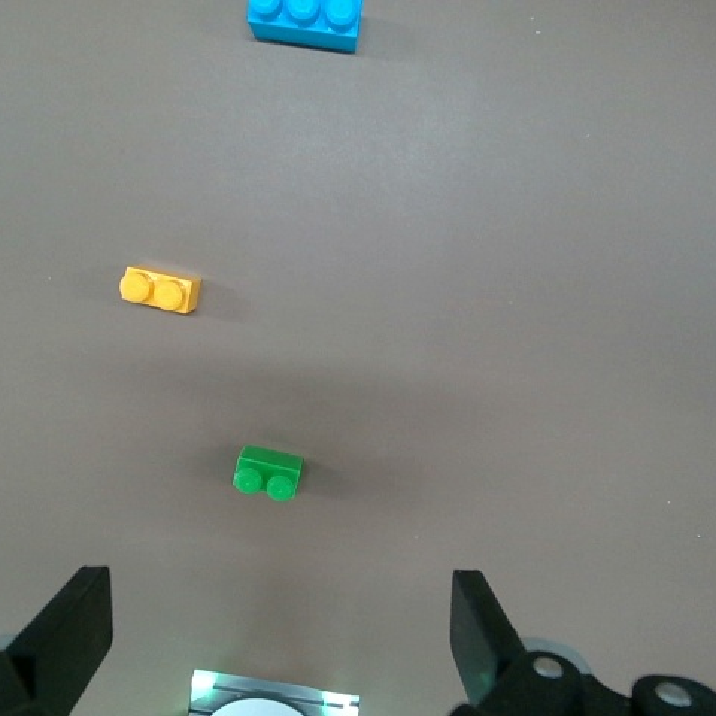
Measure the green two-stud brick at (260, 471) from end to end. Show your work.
Actual span ≈ 6.2 cm
Edge pixels: (236, 466), (298, 481)
Span in the image = √((298 - 236)² + (481 - 466)²) = 64 px
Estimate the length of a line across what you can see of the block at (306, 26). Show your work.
Actual span ≈ 9.2 cm
Edge pixels: (251, 26), (358, 26)
Span in the image = 358 - 251 = 107 px
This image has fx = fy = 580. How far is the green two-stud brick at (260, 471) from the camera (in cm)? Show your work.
Distance = focal length · actual span / span in the image = 580 · 6.2 / 64 = 56.2 cm
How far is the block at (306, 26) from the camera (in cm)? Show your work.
Distance = focal length · actual span / span in the image = 580 · 9.2 / 107 = 49.9 cm
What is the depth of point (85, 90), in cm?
53.1
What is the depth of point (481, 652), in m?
0.121
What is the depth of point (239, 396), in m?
0.591
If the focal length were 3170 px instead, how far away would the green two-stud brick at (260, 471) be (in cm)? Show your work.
Distance = focal length · actual span / span in the image = 3170 · 6.2 / 64 = 307.1 cm
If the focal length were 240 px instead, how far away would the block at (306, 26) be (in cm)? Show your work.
Distance = focal length · actual span / span in the image = 240 · 9.2 / 107 = 20.6 cm
